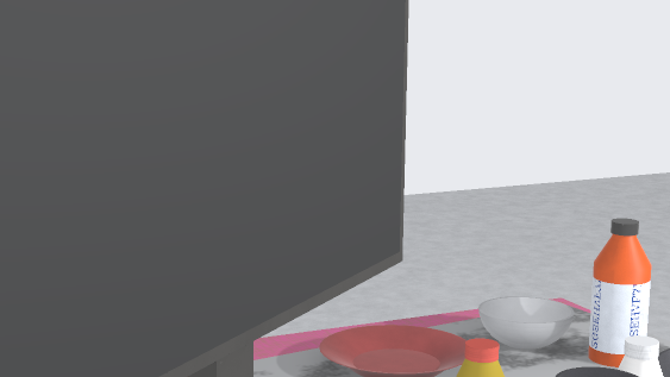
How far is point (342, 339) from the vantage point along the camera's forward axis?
1.41 meters

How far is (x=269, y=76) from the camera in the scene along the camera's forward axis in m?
0.96

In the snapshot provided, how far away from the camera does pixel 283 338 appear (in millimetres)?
1467

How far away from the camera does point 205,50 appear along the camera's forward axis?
88.0cm

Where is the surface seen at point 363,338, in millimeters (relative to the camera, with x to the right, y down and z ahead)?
(32, 170, 1427)

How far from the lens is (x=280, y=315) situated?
3.342 feet

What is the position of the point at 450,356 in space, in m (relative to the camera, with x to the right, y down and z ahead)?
(0.126, 0.184, 1.379)

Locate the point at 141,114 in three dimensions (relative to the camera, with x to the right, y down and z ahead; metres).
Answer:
(-0.125, -0.048, 0.819)

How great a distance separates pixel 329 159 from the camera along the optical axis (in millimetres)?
1069

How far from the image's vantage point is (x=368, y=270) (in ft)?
3.82

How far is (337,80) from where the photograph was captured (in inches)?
42.06

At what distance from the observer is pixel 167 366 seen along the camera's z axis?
2.871 ft
